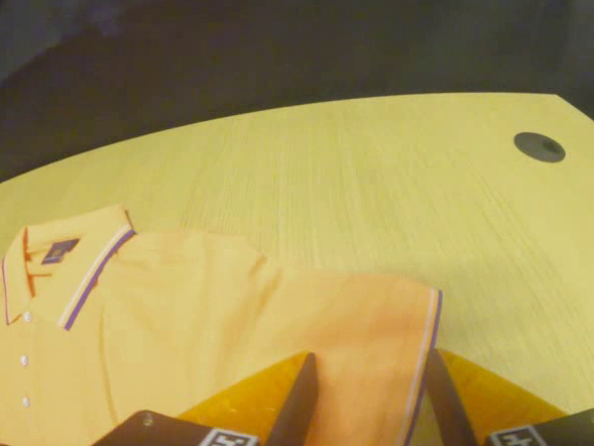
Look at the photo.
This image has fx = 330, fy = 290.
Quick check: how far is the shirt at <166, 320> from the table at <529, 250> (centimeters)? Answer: 22.4
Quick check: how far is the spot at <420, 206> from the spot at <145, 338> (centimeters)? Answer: 20.0
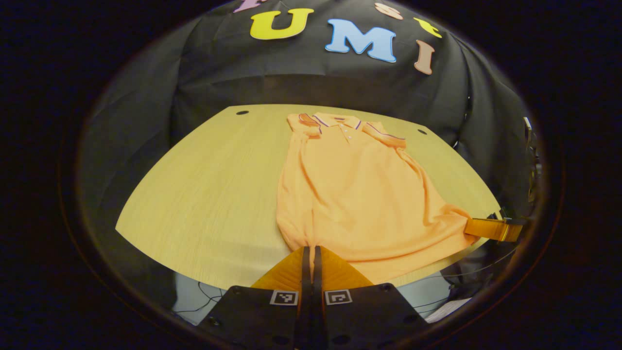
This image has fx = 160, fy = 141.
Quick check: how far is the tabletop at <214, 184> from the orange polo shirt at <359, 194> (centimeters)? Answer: 26.1
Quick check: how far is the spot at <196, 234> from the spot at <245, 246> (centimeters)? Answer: 8.3
